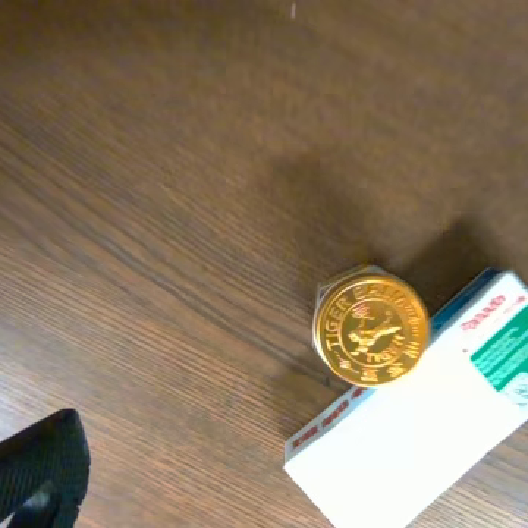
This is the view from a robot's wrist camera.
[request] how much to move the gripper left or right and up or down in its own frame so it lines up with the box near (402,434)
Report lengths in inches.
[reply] Shift 1.3 inches to the right and 2.8 inches down.
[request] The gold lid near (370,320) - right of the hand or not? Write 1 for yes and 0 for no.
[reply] 1
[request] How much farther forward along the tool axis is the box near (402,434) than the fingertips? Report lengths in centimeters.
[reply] 6.9 centimeters in the pointing direction.
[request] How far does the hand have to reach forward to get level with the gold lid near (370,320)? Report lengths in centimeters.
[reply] Close to 6.9 centimeters.
